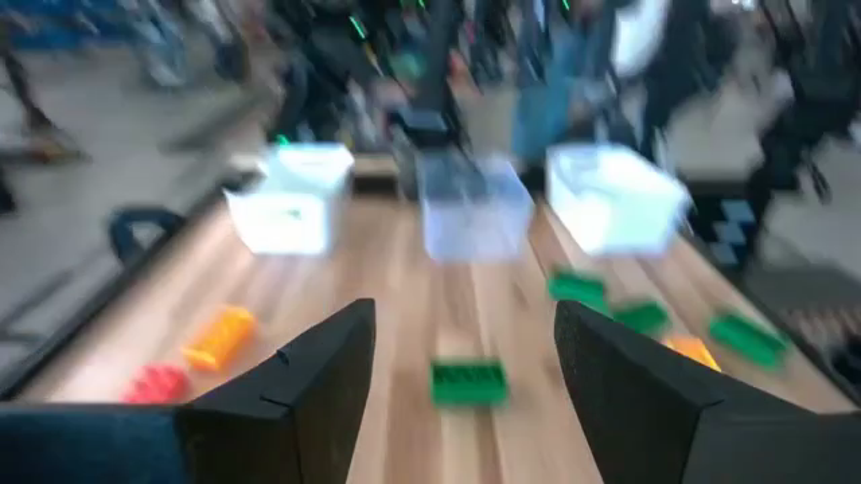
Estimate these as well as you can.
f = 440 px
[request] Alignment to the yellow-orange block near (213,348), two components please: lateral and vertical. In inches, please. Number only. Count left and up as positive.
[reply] 8.4, -6.7
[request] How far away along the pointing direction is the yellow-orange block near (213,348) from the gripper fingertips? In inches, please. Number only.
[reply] 9.6
